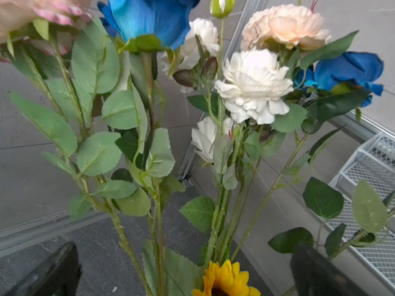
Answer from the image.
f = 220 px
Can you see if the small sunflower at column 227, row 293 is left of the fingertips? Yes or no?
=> No.
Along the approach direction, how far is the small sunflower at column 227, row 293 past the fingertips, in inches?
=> 3.0
